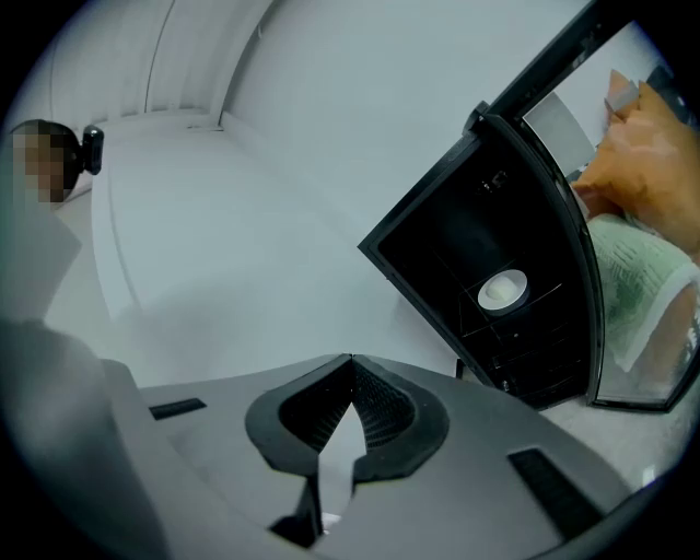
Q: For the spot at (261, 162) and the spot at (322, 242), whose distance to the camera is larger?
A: the spot at (261, 162)
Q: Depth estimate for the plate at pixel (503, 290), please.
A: 35.6 centimetres
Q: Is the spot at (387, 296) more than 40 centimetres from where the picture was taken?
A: yes
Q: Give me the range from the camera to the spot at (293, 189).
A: 101.6 centimetres
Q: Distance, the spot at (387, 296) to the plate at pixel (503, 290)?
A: 59.5 centimetres
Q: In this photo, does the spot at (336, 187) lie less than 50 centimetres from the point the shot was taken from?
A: no
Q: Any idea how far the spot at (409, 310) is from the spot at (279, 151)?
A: 135.9 centimetres
